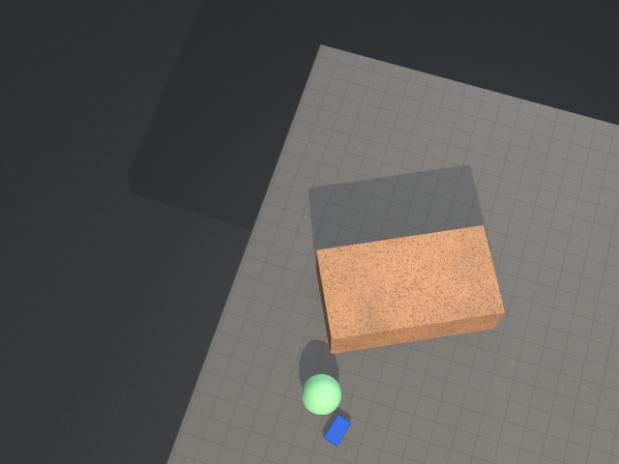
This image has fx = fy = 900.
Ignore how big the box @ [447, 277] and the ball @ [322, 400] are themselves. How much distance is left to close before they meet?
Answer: 0.033 meters
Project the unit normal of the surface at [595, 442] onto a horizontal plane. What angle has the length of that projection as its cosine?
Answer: 90 degrees
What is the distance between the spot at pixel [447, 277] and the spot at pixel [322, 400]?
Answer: 0.213 meters
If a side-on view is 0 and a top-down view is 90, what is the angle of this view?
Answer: 69 degrees
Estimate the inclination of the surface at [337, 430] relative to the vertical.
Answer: 90 degrees
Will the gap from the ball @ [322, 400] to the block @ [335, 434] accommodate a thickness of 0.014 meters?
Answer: no
